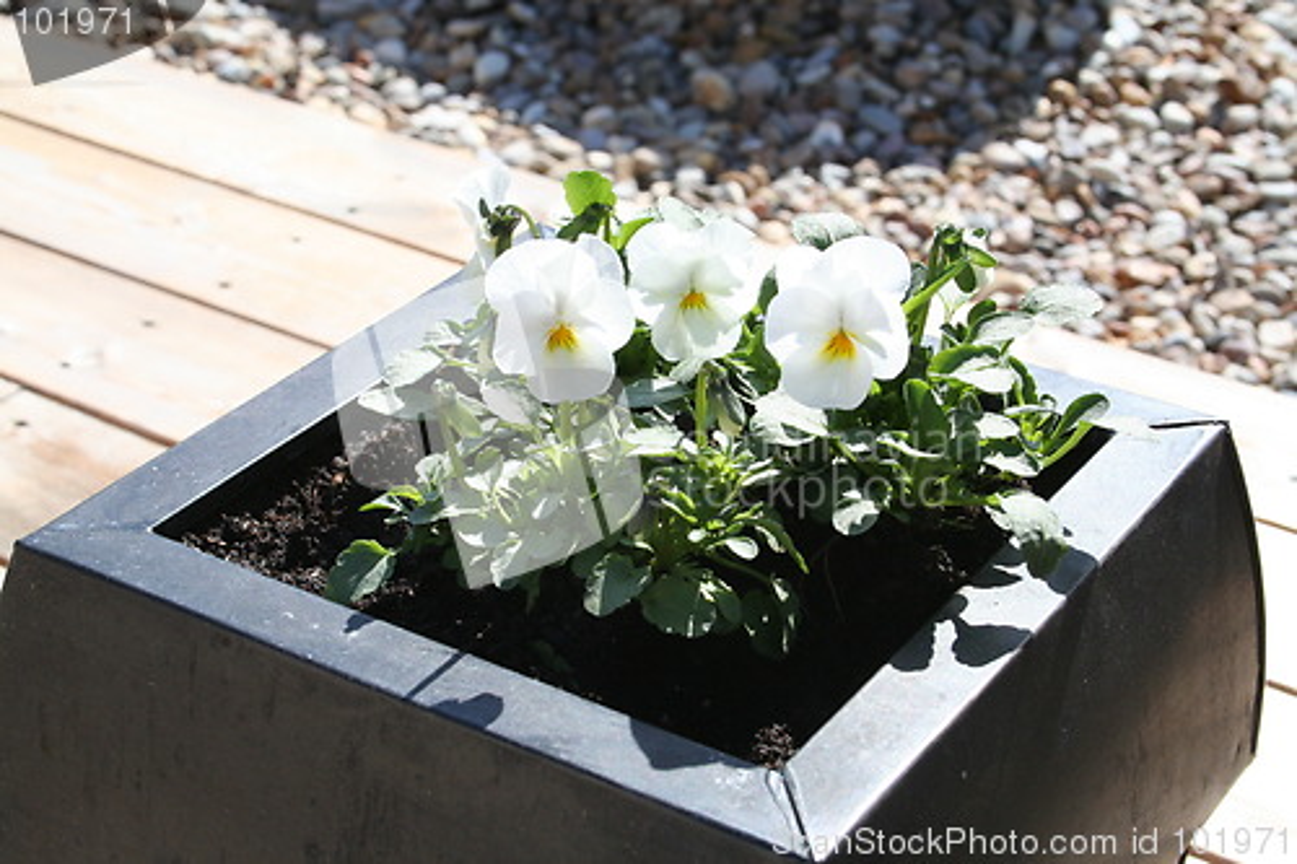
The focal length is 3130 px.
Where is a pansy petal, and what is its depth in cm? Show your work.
Location: (826, 380)
Endpoints: (784, 374), (872, 382)
Span in the image = sqrt((872 - 784)^2 + (382 - 374)^2) = 88 px
True span: about 3.0 cm
Distance = focal length * true span / span in the image = 3130 * 3.0 / 88 = 106.7 cm
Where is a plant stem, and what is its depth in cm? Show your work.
Location: (701, 408)
Endpoints: (699, 447), (704, 367)
Span in the image = sqrt((704 - 699)^2 + (447 - 367)^2) = 80 px
True span: about 2.9 cm
Distance = focal length * true span / span in the image = 3130 * 2.9 / 80 = 113.5 cm
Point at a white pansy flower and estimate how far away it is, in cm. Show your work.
Location: (839, 320)
Endpoints: (813, 406), (865, 237)
Span in the image = sqrt((865 - 813)^2 + (406 - 237)^2) = 177 px
True span: about 6.1 cm
Distance = focal length * true span / span in the image = 3130 * 6.1 / 177 = 107.9 cm
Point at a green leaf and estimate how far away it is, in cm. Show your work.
Location: (1031, 530)
Endpoints: (1005, 494), (1057, 564)
Span in the image = sqrt((1057 - 1005)^2 + (564 - 494)^2) = 87 px
True span: about 3.1 cm
Distance = focal length * true span / span in the image = 3130 * 3.1 / 87 = 111.5 cm
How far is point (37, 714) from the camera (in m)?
1.158
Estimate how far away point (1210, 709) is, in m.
1.255
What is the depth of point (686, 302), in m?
1.100
